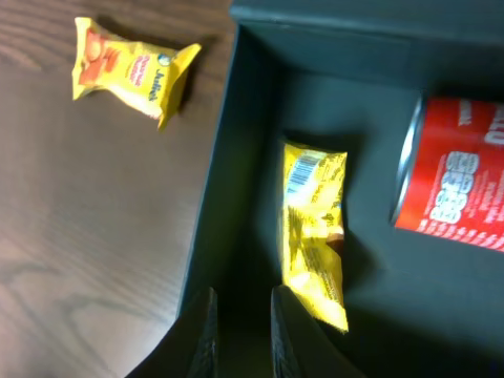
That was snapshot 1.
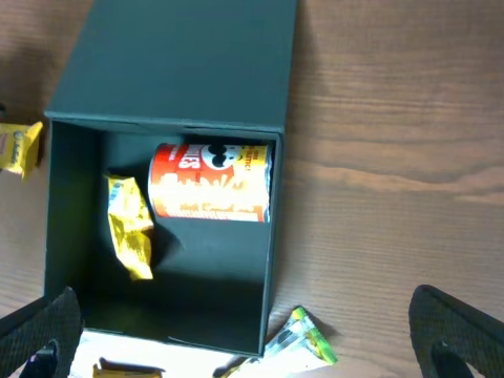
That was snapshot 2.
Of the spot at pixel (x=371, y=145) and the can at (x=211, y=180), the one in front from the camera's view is the can at (x=211, y=180).
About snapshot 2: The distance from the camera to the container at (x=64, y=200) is 29.9 centimeters.
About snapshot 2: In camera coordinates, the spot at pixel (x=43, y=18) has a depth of 35.6 centimeters.
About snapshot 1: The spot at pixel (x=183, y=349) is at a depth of 6.0 centimeters.
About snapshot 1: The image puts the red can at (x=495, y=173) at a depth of 13.2 centimeters.
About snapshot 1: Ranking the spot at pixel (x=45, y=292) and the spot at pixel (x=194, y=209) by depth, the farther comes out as the spot at pixel (x=45, y=292).
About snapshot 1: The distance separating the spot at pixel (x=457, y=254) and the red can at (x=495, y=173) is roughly 8.6 centimeters.
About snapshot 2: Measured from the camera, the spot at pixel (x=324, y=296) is 34.3 centimeters away.
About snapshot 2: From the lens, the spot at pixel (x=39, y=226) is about 37.1 centimeters away.
